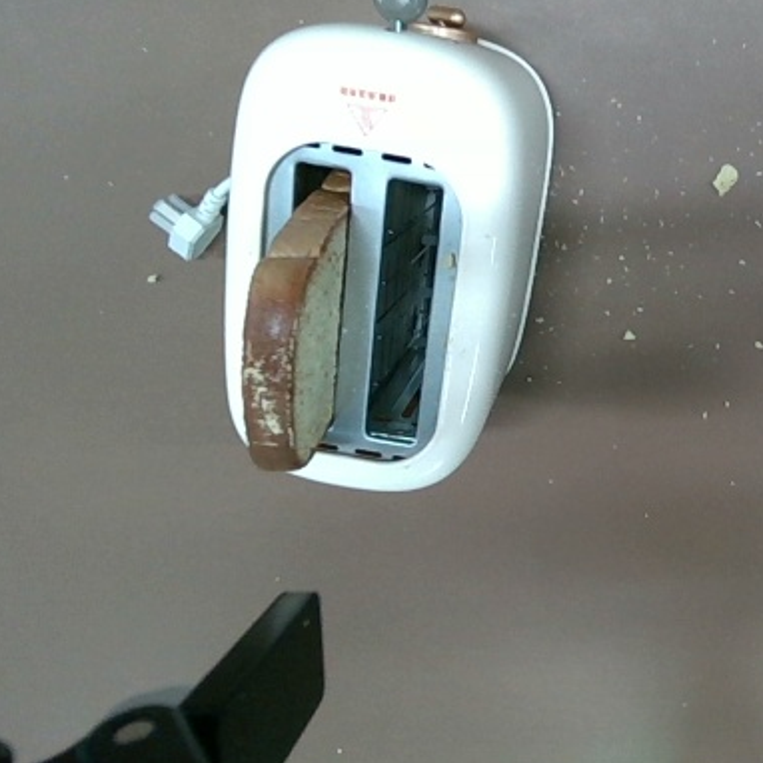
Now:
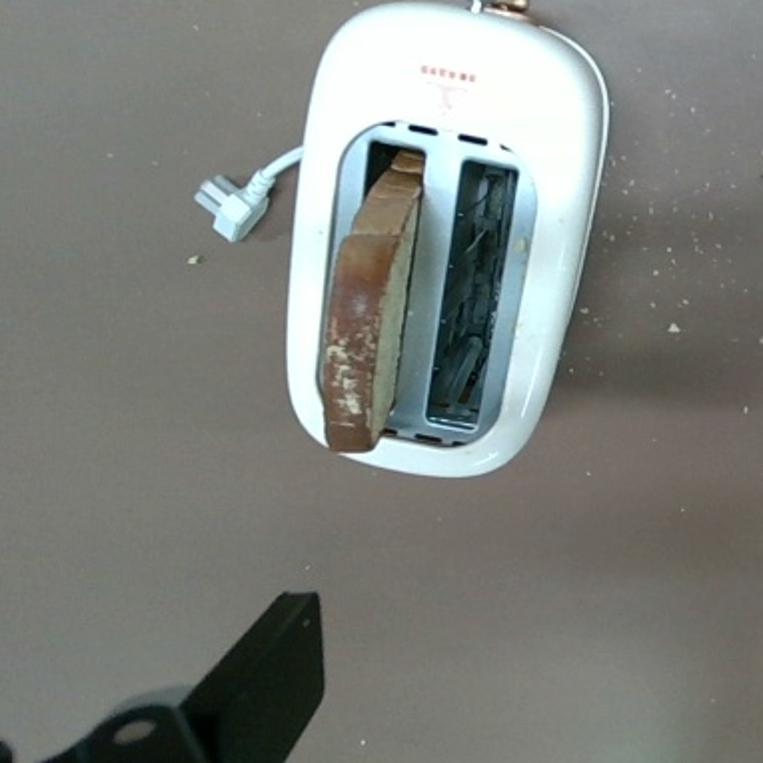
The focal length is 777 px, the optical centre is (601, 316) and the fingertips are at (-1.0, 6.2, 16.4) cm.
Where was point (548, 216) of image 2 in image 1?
[473, 232]
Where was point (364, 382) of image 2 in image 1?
[283, 402]
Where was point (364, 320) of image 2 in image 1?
[278, 342]
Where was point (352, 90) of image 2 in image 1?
[275, 113]
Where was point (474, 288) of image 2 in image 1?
[426, 301]
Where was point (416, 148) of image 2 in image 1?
[343, 168]
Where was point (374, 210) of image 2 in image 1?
[294, 232]
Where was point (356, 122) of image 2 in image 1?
[280, 145]
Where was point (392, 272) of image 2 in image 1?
[311, 293]
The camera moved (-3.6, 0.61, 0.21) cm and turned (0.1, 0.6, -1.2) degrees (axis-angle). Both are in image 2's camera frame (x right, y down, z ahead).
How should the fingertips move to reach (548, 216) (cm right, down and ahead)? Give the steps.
Match in image 1: (473, 232)
Lens distortion: small
Without the rotation = (473, 232) rotated by (-0.1, -0.6, 1.2) degrees = (466, 230)
Parallax in x = 466 − 548 = -82 px
Pixels from centre = 466 − 601 = -135 px
Depth = (focal length × move right − pixels from centre × move ahead) / parallax = (777 × (-3.6) − (-135) × 0.21) / (-82) = (-2797.2 − (-28.35)) / (-82) = -2768.85 / (-82) = 33.8 cm
Right of the camera = (x − centre x) × depth / focal length = (548 − 601) × 33.8 / 777 = -2.3 cm
Down from the camera = (y − centre y) × depth / focal length = (216 − 316) × 33.8 / 777 = -4.4 cm
From the fingertips = (right, down, depth) − fingertips = (-2.3, -4.4, 33.8) − (-1.0, 6.2, 16.4) = (-1.3, -10.6, 17.4) cm
If I closed now, would that point be between the fingertips? no
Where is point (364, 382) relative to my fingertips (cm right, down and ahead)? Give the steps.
Match in image 1: (283, 402)
Lens distortion: small
Without the rotation = (283, 402) rotated by (-0.1, -0.6, 1.2) degrees = (272, 397)
Parallax in x = 272 − 364 = -92 px
Pixels from centre = 272 − 601 = -329 px
Depth = (focal length × move right − pixels from centre × move ahead) / parallax = (777 × (-3.6) − (-329) × 0.21) / (-92) = (-2797.2 − (-69.09)) / (-92) = -2728.11 / (-92) = 29.7 cm
Right of the camera = (x − centre x) × depth / focal length = (364 − 601) × 29.7 / 777 = -9.1 cm
Down from the camera = (y − centre y) × depth / focal length = (382 − 316) × 29.7 / 777 = 2.5 cm
From the fingertips = (right, down, depth) − fingertips = (-9.1, 2.5, 29.7) − (-1.0, 6.2, 16.4) = (-8.1, -3.7, 13.3) cm
If I closed now, would that point be between the fingertips? no
